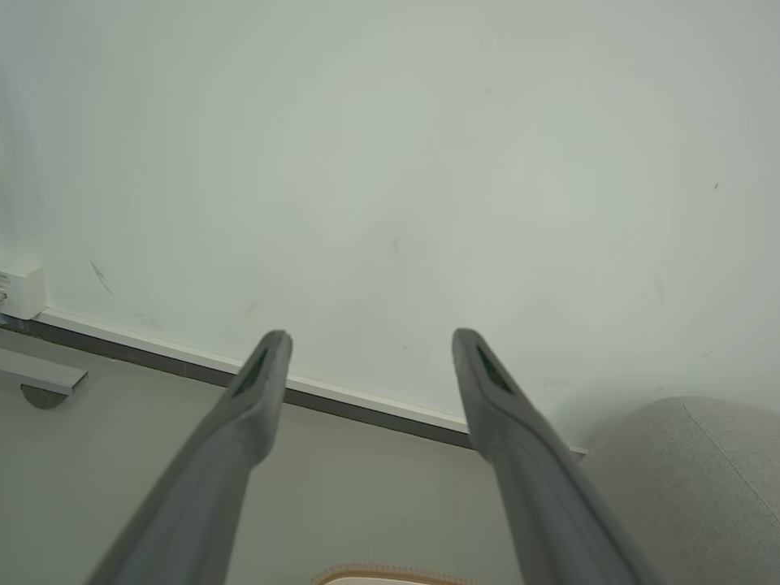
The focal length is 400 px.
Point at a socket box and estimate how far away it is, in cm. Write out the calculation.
Pixel: (9, 285)
Endpoints: (8, 253), (12, 316)
Size in pixels = sqrt((12 - 8)^2 + (316 - 253)^2) = 63 px
Real size: about 10.8 cm
Distance from the camera = focal length * real size / size in pixels = 400 * 10.8 / 63 = 68.6 cm
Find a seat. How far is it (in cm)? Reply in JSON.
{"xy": [735, 472], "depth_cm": 45.3}
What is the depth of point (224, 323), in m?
0.707
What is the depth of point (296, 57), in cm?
50.3
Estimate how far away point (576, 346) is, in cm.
68.5
